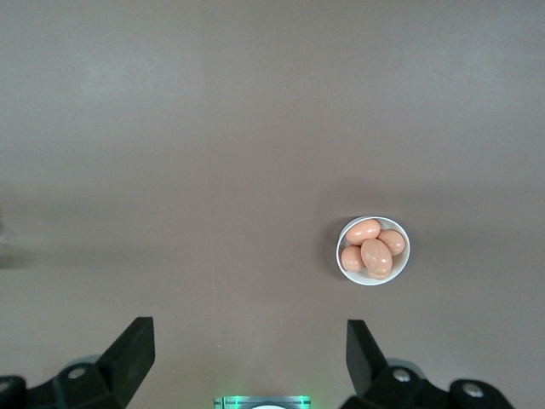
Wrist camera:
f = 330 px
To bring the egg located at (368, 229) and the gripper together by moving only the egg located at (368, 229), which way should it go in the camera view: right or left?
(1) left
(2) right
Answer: 1
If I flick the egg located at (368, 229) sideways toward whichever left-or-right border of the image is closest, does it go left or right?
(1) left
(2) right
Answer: 2
